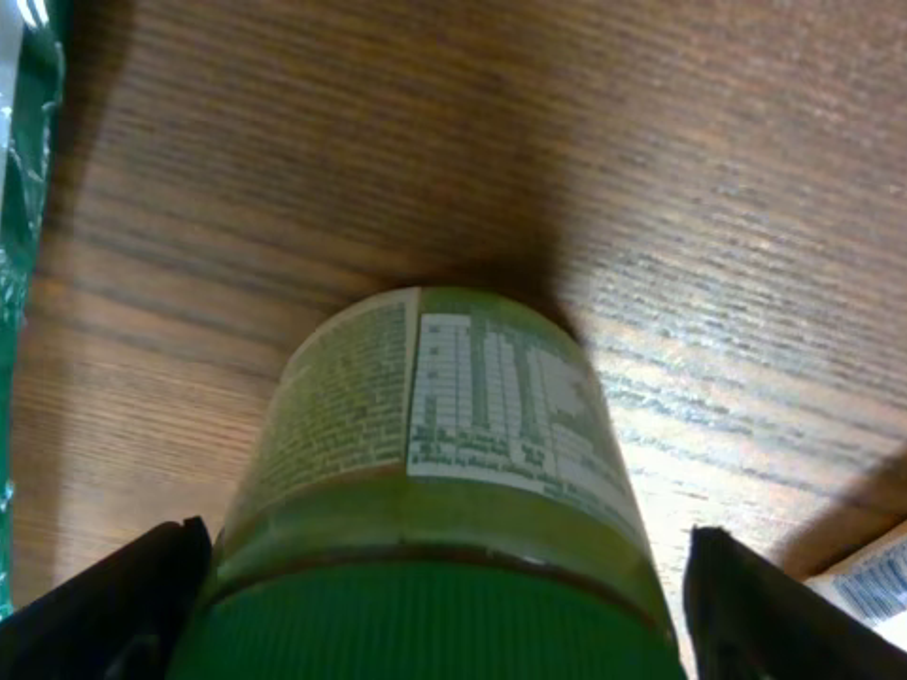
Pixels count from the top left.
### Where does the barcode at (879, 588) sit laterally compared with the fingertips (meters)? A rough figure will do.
right 0.10

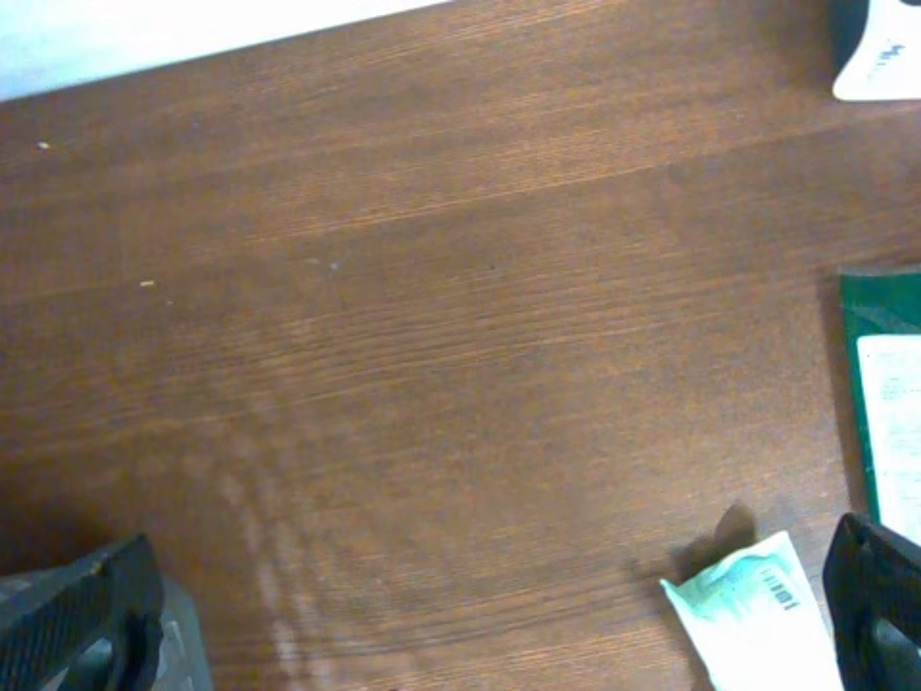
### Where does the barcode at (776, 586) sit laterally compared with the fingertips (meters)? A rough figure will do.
right 0.17

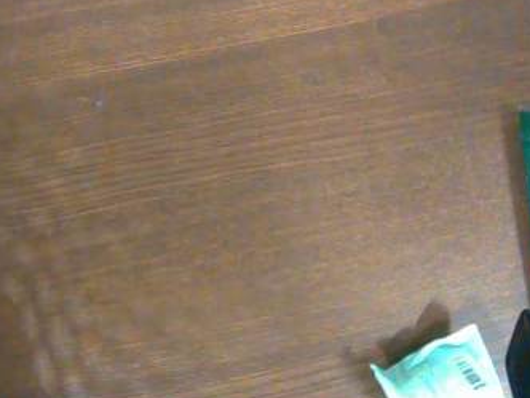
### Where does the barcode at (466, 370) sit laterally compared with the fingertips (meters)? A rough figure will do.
right 0.17

